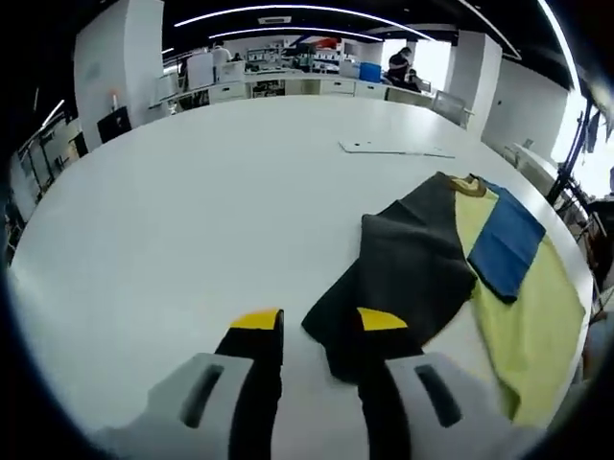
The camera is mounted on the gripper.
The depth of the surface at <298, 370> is 4.4 in.
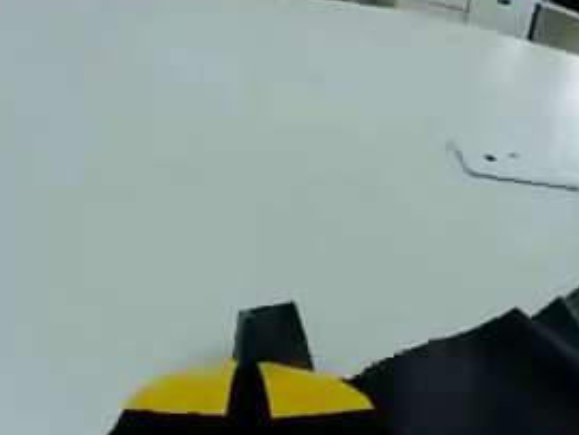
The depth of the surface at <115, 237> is 9.6 in.
